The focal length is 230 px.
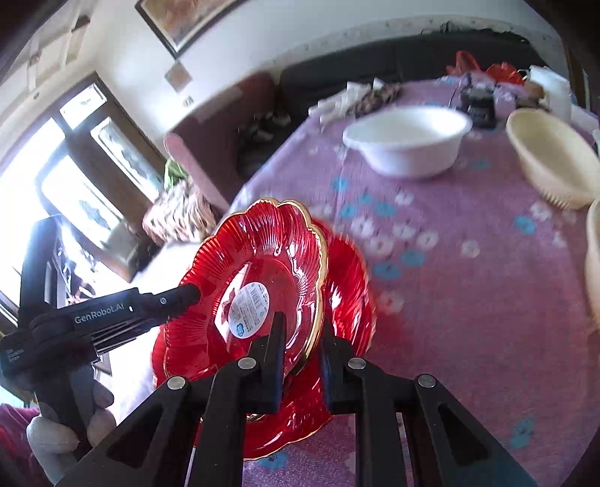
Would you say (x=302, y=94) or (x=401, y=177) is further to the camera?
(x=302, y=94)

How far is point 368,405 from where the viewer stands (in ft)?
0.18

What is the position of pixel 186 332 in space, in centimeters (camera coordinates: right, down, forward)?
(-9.4, 6.3, 17.4)

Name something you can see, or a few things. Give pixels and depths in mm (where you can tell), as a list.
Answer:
- purple flowered tablecloth (469,300): 129 mm
- white bowl (409,139)

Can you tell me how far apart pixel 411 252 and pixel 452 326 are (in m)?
0.07

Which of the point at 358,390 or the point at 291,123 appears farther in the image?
the point at 291,123

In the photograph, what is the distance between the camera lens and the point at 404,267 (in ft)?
0.56

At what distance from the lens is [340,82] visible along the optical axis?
1.07m

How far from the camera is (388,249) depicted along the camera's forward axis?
0.19m

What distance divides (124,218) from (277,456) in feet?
10.40

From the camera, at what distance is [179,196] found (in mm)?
1862

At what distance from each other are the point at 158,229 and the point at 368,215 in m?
2.37

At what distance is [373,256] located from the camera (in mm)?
190

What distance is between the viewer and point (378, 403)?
5.5 cm

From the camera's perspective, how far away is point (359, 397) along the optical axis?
63 millimetres

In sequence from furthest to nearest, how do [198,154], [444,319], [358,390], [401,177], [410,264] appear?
[198,154] → [401,177] → [410,264] → [444,319] → [358,390]

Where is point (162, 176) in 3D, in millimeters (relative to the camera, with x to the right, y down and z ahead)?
(-1870, -1152, 2691)

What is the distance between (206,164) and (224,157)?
0.13 metres
